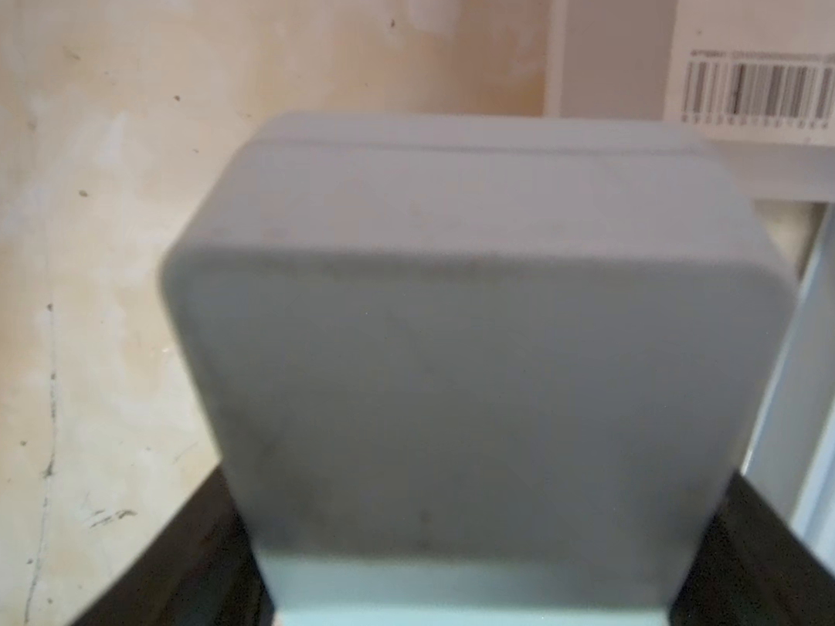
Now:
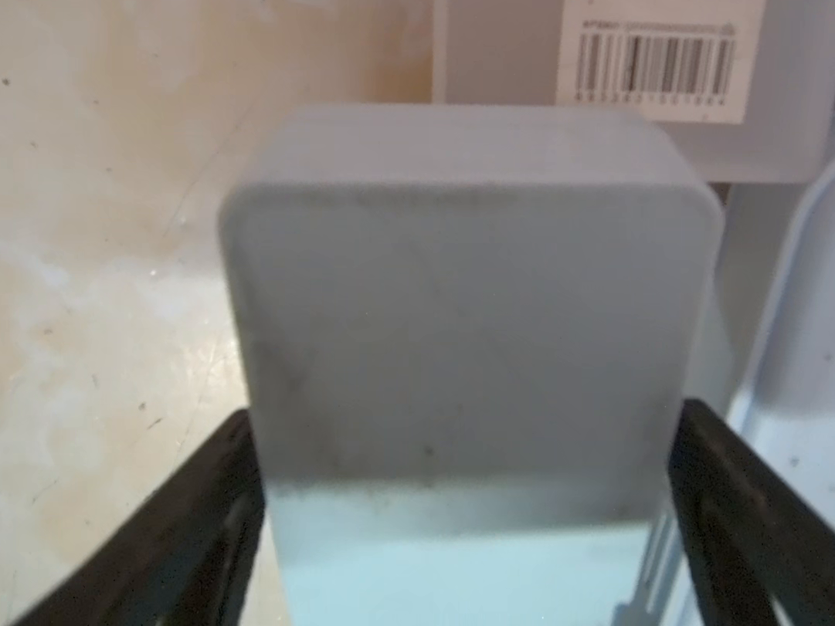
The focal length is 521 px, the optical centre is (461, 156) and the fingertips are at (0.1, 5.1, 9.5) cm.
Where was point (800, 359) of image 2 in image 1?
out of view
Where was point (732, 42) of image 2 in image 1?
out of view
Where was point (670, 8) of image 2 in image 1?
[776, 38]
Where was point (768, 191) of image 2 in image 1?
out of view
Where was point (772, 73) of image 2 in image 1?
out of view
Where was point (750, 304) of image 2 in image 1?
out of view
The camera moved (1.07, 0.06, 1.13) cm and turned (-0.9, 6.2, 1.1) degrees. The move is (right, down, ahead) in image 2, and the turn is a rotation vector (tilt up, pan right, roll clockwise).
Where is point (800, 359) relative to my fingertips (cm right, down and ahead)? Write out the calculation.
Same point in image 1: out of view, so can't triangulate
Estimated depth ≈ 9.8 cm
Right of the camera ≈ 6.3 cm
Down from the camera ≈ 3.6 cm
From the fingertips = (right, down, depth) - fingertips = (6.3, 3.6, 9.8) - (0.1, 5.1, 9.5) = (6.2, -1.5, 0.3) cm
Between the fingers? no
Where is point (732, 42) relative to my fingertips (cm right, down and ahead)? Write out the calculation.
Same point in image 1: out of view, so can't triangulate
Estimated depth ≈ 8.5 cm
Right of the camera ≈ 4.4 cm
Down from the camera ≈ -1.7 cm
From the fingertips = (right, down, depth) - fingertips = (4.4, -1.7, 8.5) - (0.1, 5.1, 9.5) = (4.3, -6.8, -1.0) cm
Between the fingers? no
